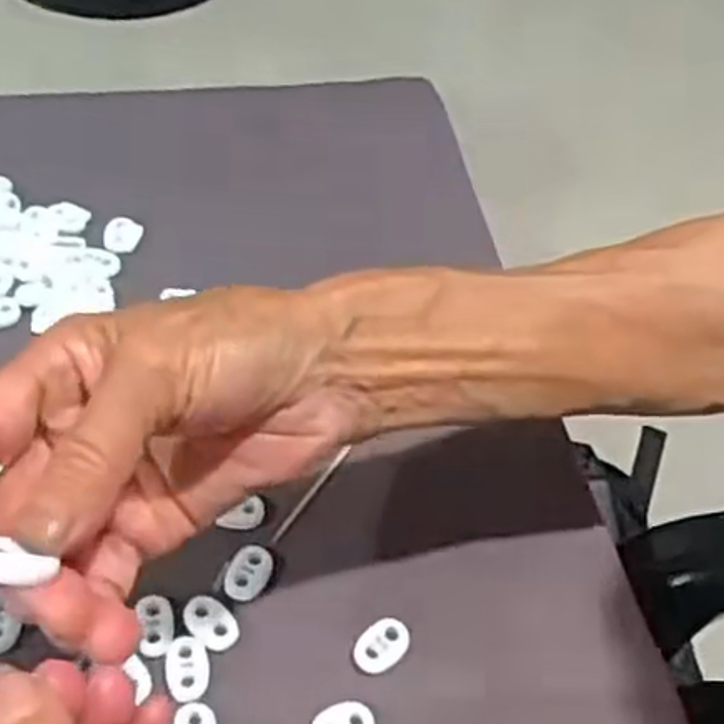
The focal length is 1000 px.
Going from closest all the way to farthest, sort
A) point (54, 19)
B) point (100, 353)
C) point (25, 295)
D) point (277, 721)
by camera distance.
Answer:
point (100, 353) → point (277, 721) → point (25, 295) → point (54, 19)

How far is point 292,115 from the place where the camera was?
56.6 centimetres

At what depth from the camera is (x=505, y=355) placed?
12.84 inches

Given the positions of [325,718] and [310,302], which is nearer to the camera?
[310,302]

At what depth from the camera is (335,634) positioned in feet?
1.27

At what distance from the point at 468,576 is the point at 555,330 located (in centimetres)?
12.6

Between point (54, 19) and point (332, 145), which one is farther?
point (54, 19)

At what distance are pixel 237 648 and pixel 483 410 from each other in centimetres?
13.2

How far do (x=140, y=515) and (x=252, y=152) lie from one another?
1.017ft

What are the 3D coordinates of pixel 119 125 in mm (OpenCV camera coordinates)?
(-139, -135, 551)

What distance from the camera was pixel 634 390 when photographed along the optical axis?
349mm

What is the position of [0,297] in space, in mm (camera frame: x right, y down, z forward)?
(-169, -31, 455)

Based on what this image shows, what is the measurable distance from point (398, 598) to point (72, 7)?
4.009 ft

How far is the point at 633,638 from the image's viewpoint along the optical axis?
408mm

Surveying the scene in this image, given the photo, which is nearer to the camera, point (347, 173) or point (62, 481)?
point (62, 481)

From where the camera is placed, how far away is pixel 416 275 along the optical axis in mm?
319

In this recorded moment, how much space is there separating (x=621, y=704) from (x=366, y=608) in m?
0.10

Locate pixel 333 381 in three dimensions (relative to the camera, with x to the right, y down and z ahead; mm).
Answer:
(-9, 5, 297)

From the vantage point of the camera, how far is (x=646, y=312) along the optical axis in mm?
342

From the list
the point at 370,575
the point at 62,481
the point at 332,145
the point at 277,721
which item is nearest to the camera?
the point at 62,481

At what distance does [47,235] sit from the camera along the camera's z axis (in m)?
0.48

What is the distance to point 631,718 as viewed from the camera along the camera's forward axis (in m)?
0.39

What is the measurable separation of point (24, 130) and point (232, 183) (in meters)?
0.12
